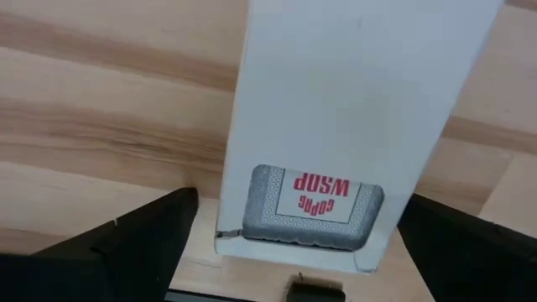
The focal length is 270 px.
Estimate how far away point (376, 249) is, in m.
0.081
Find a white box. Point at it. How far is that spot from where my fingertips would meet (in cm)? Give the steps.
Where the fingertips would meet: pixel (295, 198), depth ≈ 10.9 cm
White box: pixel (357, 117), depth ≈ 6.6 cm
Ahead = object depth - fingertip depth = 6.6 - 10.9 = -4.3 cm
Right of the fingertips ≈ 1.1 cm
Down from the fingertips ≈ -2.7 cm
Distance = √(ahead² + right² + down²) = √((-4.3)² + 1.1² + (-2.7)²) = 5.2 cm
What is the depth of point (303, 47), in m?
0.060
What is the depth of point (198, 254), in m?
0.108
